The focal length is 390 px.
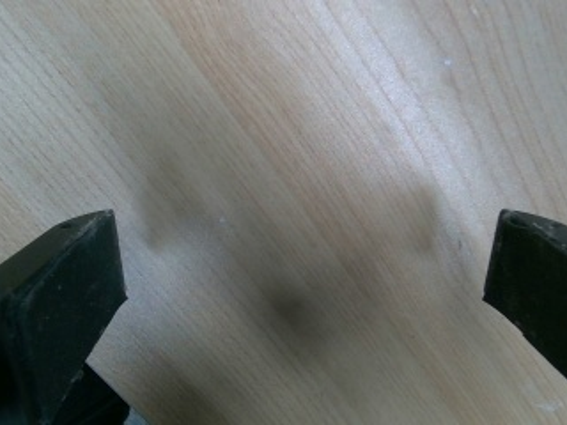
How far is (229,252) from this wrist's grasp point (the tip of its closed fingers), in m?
0.03

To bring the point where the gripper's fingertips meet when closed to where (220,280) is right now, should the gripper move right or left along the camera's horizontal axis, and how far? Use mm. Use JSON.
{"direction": "left", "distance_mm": 27}

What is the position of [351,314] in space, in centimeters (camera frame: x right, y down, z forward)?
(2.0, 3.0, 11.4)

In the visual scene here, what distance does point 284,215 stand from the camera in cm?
10.7

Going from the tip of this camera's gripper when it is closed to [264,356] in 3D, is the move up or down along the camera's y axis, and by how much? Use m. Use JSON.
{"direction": "down", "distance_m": 0.037}

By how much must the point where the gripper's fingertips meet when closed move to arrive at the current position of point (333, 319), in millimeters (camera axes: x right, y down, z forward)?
(6, 25, 1)

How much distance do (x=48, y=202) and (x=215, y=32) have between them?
6.3 centimetres

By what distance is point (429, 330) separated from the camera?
0.379 feet

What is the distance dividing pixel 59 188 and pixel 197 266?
0.139 feet

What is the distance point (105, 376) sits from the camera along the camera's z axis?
116 millimetres

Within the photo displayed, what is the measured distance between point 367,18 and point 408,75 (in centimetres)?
1.8

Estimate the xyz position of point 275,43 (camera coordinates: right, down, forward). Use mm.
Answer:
(-2, -43, 96)

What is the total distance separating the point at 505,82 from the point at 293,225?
0.222ft

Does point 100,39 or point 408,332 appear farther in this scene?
point 408,332

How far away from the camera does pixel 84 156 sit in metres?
0.10

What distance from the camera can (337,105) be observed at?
0.10 meters

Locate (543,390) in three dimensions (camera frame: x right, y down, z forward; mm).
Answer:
(82, 56, 121)

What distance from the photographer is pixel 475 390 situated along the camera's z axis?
0.395 ft

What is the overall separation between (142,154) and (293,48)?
48 mm

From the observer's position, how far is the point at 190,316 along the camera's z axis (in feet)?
0.37

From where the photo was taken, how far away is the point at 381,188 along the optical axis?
10.6cm

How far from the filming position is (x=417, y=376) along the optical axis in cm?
11.9
